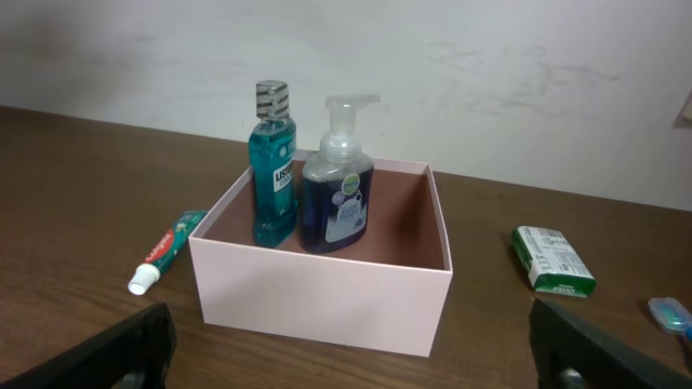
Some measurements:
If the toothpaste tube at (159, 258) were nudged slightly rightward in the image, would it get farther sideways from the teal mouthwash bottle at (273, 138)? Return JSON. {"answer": "no"}
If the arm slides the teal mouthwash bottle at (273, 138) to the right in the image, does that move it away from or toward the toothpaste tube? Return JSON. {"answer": "away from"}
